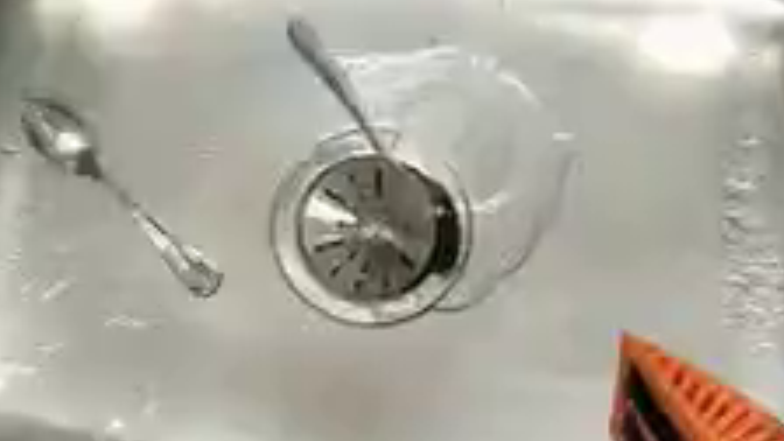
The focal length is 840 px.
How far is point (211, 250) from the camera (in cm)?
48.4
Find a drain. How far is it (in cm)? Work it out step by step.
Position in the image: (372, 236)
Edge pixels: (278, 194), (453, 281)
Apparent size = sqrt((453 - 278)^2 + (281 - 194)^2) = 195 px
Actual size: about 11.2 cm
Depth = focal length * actual size / apparent size = 840 * 11.2 / 195 = 48.2 cm
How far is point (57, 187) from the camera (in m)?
0.496
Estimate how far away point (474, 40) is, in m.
0.491
